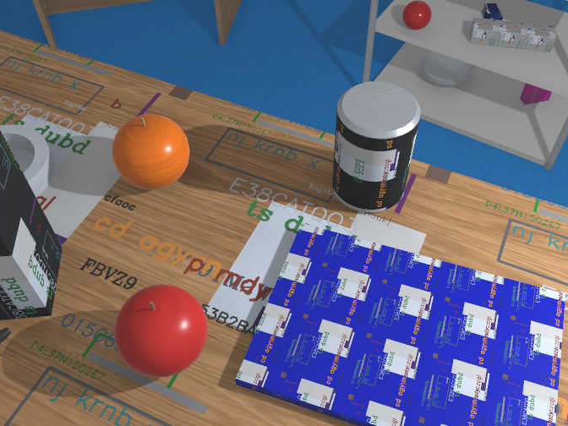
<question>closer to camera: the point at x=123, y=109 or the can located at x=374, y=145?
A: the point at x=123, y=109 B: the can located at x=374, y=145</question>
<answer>B: the can located at x=374, y=145</answer>
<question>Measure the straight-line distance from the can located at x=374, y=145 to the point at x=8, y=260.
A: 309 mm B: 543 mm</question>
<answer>A: 309 mm</answer>
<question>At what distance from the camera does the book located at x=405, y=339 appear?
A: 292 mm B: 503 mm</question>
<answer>B: 503 mm</answer>
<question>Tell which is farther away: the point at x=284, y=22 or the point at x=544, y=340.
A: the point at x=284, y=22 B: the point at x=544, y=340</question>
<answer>A: the point at x=284, y=22</answer>
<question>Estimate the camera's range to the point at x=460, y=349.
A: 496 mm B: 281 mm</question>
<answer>A: 496 mm</answer>
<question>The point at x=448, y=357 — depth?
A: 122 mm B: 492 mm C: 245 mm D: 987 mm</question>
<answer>B: 492 mm</answer>
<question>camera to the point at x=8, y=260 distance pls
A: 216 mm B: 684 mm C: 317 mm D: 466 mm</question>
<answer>D: 466 mm</answer>
